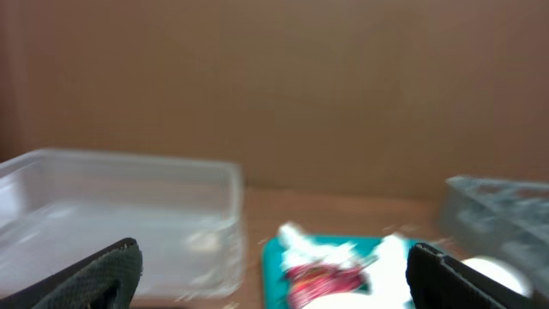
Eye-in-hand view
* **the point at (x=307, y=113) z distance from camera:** 24.0 in
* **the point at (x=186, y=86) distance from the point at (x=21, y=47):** 12.2 in
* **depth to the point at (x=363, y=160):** 25.9 in
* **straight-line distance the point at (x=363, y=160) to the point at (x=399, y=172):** 4.0 in
